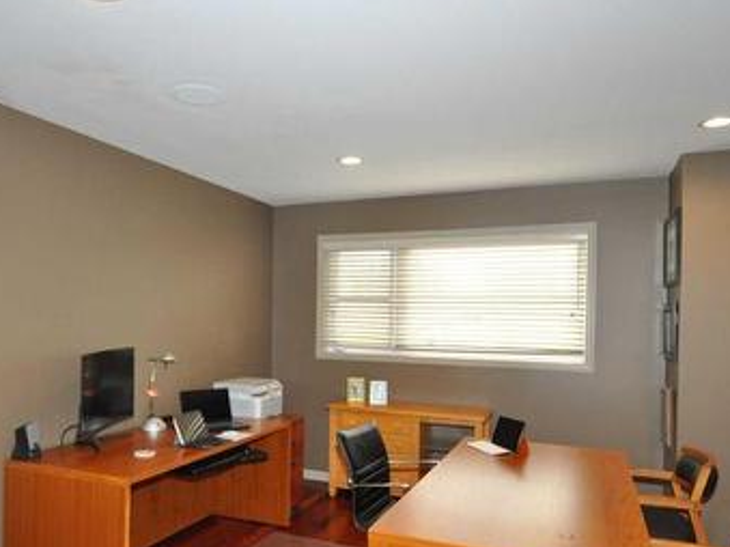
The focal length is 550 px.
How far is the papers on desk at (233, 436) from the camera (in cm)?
334.2
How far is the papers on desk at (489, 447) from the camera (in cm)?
292.8
